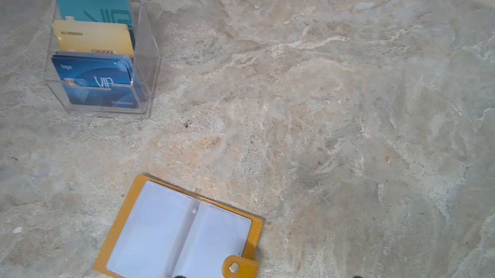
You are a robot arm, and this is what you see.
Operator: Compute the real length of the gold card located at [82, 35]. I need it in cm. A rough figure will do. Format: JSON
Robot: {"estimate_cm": 9}
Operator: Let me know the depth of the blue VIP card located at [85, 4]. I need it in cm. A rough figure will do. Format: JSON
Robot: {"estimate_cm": 27}
